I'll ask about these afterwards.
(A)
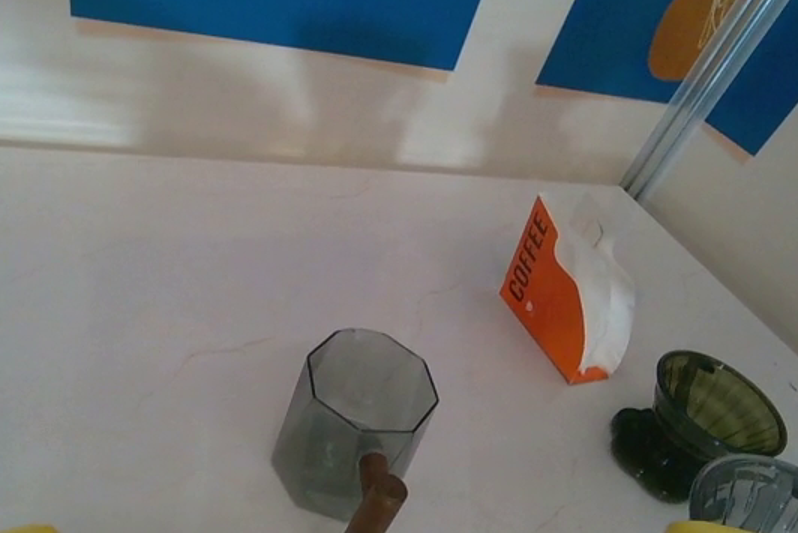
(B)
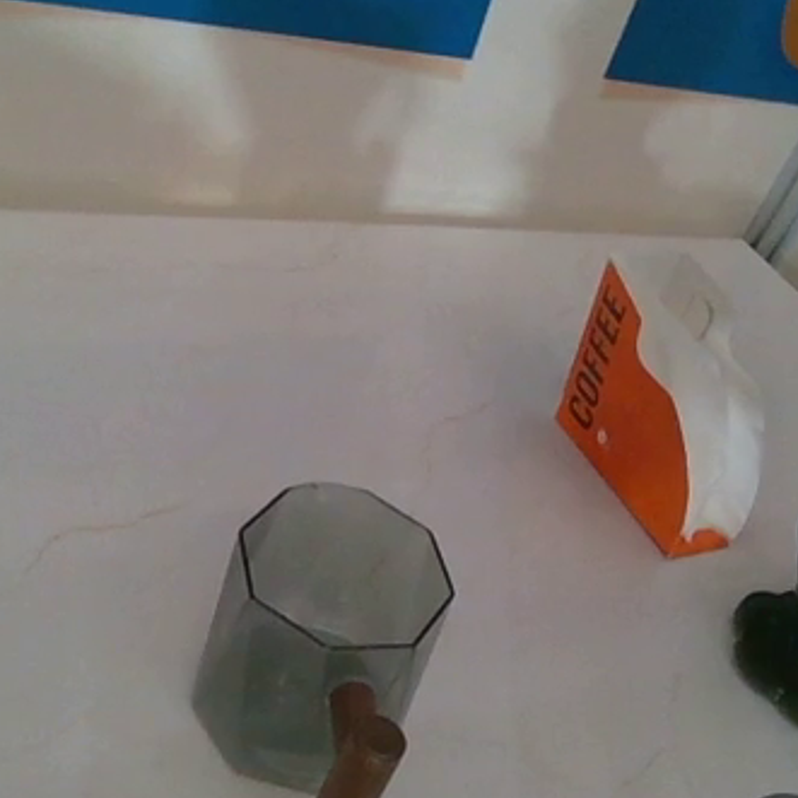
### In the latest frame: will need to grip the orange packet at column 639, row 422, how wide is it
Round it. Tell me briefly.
About 5 inches across.

